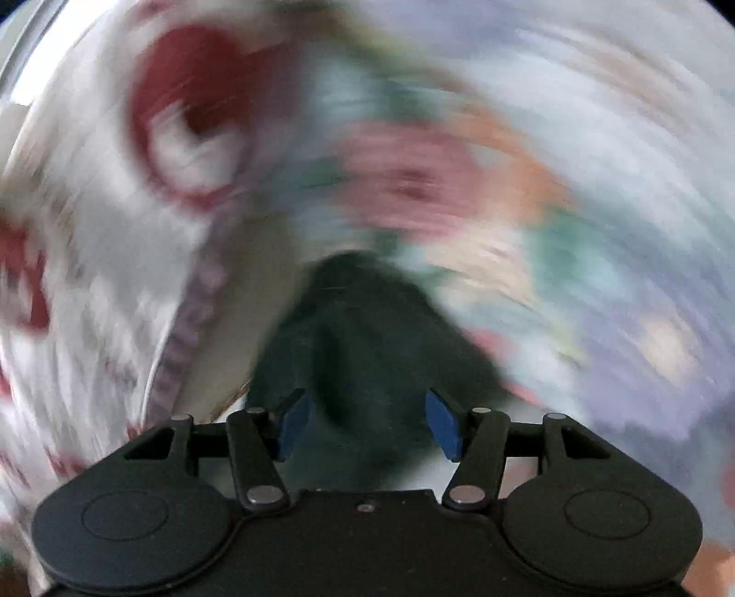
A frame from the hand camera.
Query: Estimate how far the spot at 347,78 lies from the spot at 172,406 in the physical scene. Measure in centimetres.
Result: Looks like 56.1 cm.
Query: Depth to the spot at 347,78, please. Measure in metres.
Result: Close to 0.266 m.
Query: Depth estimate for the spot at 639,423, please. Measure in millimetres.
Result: Roughly 143 mm.
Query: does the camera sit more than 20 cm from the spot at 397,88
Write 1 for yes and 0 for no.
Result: 1
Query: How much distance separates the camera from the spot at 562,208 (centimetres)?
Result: Roughly 23.8 cm.
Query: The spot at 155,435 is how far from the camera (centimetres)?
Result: Somewhere near 7.4 cm.
